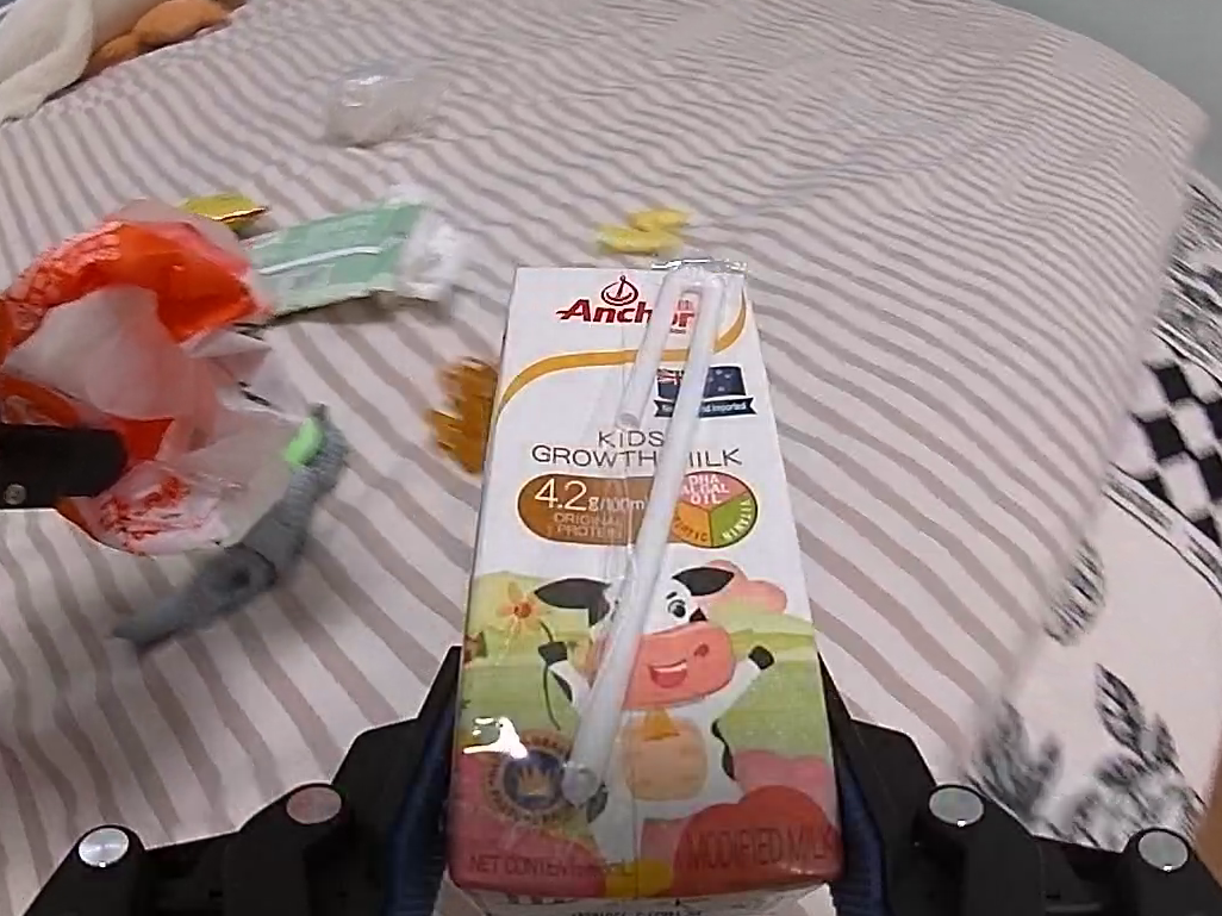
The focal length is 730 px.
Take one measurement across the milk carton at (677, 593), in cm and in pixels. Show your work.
True size: about 4.5 cm
Edges: (469, 593), (805, 593)
Size in pixels = 805 - 469 = 336 px
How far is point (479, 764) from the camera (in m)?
0.081
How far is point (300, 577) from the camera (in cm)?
28.1
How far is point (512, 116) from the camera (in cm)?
53.9
